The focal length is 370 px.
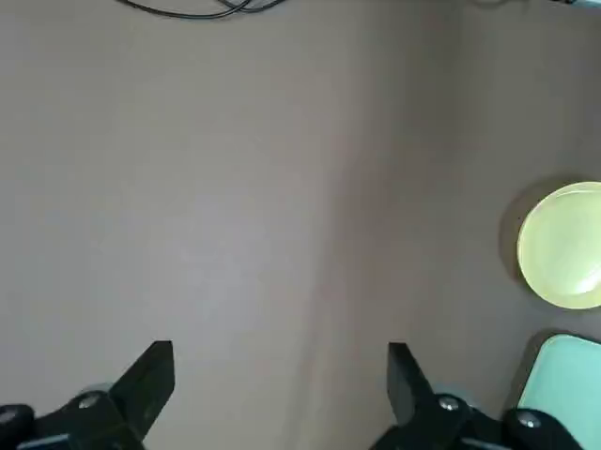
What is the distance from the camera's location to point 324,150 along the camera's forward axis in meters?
0.525

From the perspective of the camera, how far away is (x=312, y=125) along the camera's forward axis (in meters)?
0.521

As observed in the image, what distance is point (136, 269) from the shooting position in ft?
1.803

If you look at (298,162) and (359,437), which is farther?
(359,437)

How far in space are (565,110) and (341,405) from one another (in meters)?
0.550

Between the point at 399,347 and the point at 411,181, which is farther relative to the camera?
the point at 411,181

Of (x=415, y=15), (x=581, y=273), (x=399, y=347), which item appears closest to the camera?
(x=399, y=347)

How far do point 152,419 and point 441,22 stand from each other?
1.888 ft

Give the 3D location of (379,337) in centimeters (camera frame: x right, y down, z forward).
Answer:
(11.9, 16.4, 55.7)

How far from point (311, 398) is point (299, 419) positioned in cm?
4.1

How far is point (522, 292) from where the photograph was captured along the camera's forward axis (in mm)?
545

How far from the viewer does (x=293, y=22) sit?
1.659 feet

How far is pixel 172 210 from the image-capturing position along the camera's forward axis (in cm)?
53.8

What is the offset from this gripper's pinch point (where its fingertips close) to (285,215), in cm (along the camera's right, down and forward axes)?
(-1.7, -7.3, 38.1)

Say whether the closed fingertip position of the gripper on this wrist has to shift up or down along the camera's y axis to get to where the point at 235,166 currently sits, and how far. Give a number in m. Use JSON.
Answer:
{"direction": "up", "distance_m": 0.143}

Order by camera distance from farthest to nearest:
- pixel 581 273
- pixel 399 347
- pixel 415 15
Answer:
pixel 581 273
pixel 415 15
pixel 399 347

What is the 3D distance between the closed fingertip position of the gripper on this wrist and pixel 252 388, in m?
0.465

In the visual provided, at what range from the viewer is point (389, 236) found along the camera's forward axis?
1.767ft

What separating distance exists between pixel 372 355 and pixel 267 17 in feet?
1.706

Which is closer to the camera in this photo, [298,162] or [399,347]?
[399,347]

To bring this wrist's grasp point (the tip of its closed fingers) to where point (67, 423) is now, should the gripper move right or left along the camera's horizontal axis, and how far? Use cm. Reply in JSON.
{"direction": "left", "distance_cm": 5.0}

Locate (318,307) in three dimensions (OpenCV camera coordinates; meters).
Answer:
(0.025, 0.117, 0.553)

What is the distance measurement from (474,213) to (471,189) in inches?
1.37

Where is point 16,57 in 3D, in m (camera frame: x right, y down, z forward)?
(-0.405, -0.245, 0.513)

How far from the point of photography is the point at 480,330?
1.817 feet

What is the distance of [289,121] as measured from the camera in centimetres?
52.1

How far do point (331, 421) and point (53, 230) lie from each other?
52.1cm
